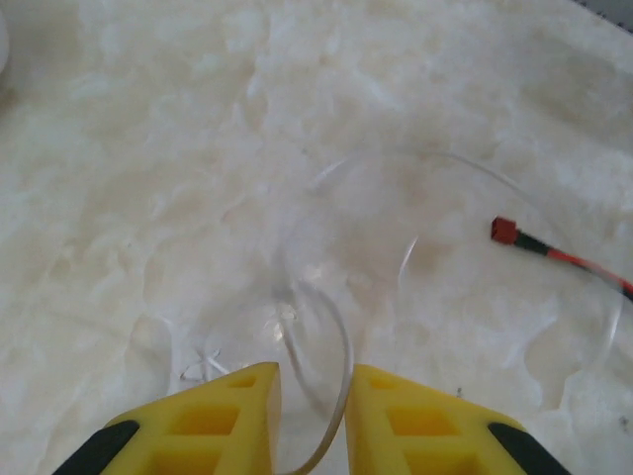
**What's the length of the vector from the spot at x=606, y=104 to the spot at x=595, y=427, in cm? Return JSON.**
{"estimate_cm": 24.5}

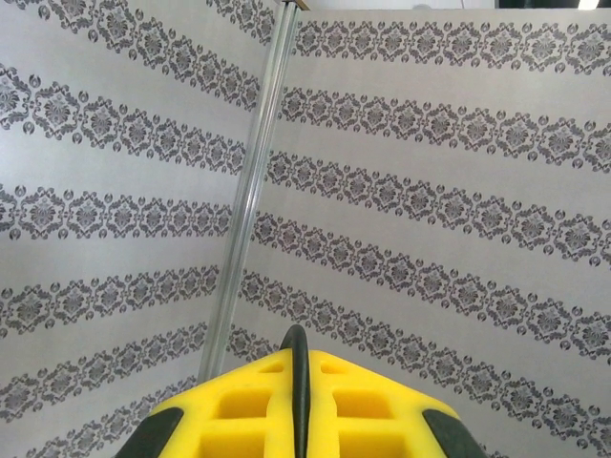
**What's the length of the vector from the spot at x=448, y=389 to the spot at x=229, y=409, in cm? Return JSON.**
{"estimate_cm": 67.4}

